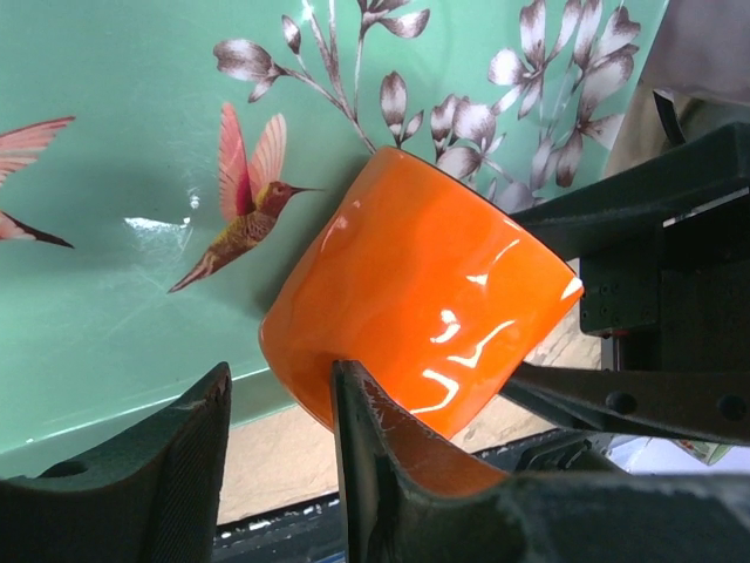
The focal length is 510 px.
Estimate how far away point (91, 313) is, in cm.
17.0
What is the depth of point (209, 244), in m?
0.182
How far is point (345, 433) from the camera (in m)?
0.122
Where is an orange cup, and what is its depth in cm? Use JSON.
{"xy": [425, 293], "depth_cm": 14.8}
